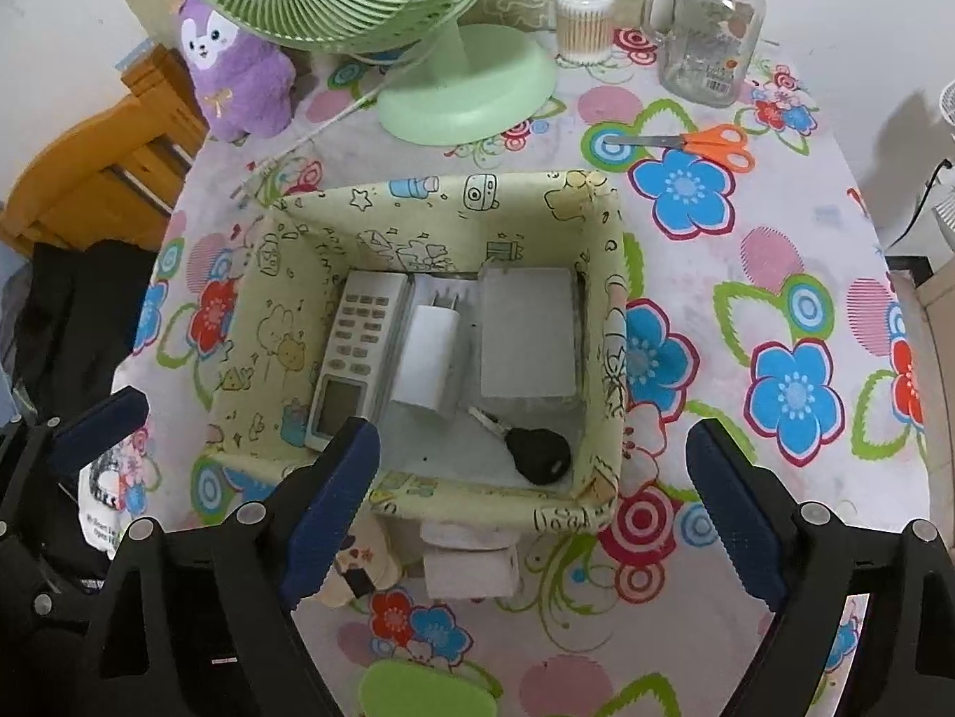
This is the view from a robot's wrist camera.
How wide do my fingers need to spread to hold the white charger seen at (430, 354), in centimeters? 2.9 cm
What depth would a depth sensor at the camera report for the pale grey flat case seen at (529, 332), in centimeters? That's 23.3 cm.
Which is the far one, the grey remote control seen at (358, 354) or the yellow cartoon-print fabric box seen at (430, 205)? The grey remote control is more distant.
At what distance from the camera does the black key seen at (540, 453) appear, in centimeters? Estimated at 23.1 cm.
